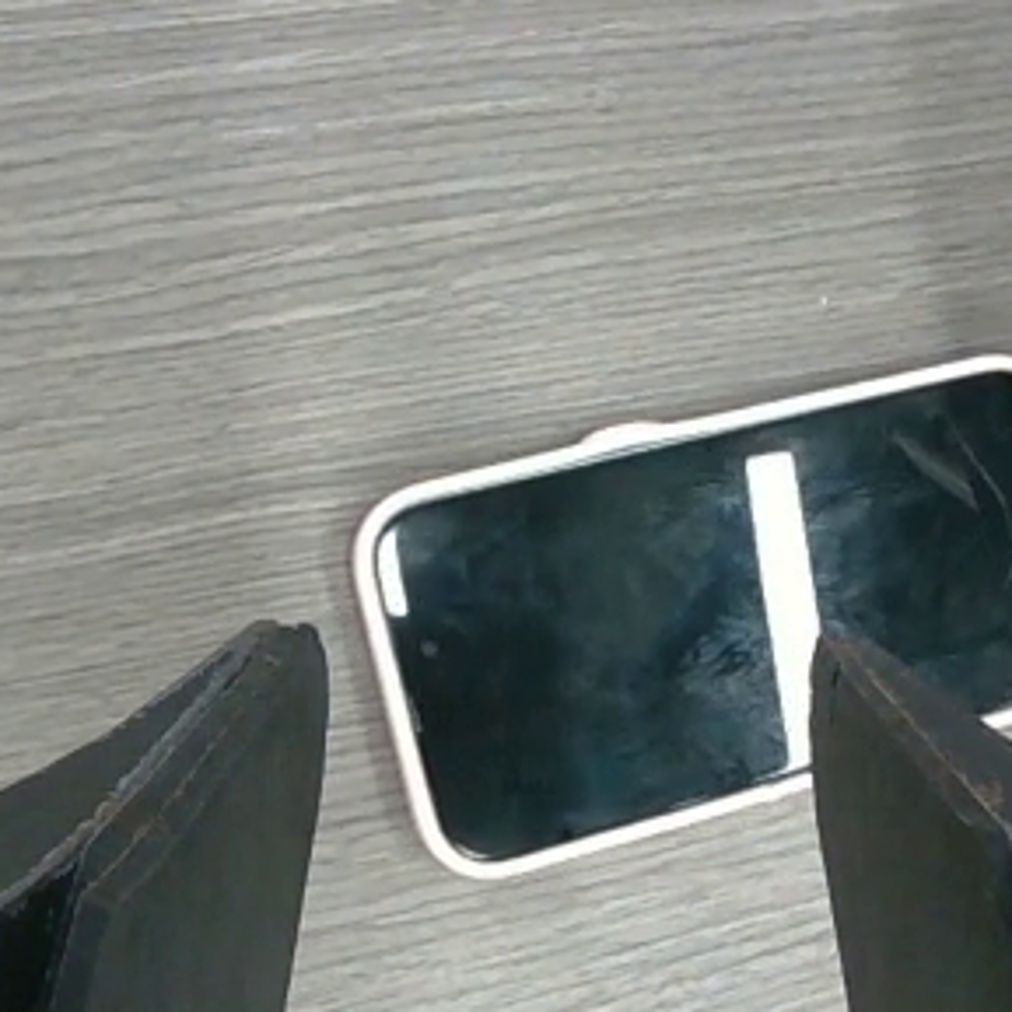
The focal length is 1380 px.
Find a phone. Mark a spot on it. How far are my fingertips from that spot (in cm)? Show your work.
Where the fingertips would meet: pixel (564, 670), depth ≈ 14.9 cm
Phone: pixel (597, 614), depth ≈ 26.8 cm
Forward = object depth − fingertip depth = 26.8 − 14.9 = 11.9 cm
Right of the fingertips ≈ 0.4 cm
Down from the fingertips ≈ 0.4 cm
Straight-line distance = √(forward² + right² + down²) = √(11.9² + 0.4² + 0.4²) = 11.9 cm
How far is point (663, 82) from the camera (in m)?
0.289
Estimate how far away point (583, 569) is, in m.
0.268
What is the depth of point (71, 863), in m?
0.086
